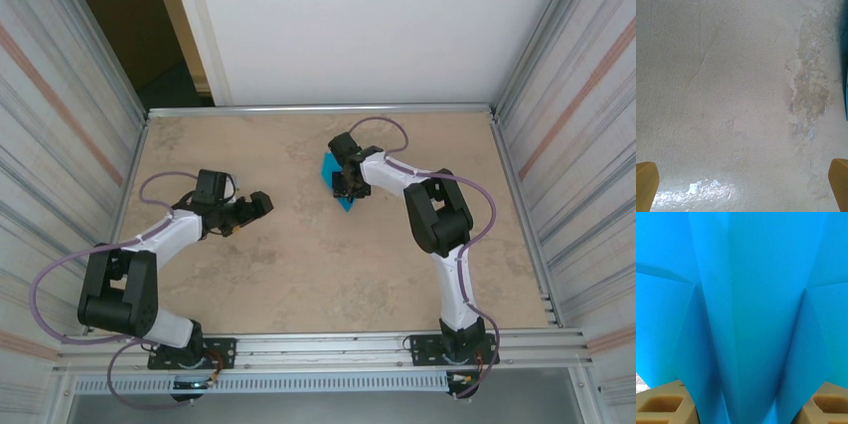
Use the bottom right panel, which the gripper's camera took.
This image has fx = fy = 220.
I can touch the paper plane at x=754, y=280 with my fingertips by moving 0 cm right, 5 cm up and 2 cm back.
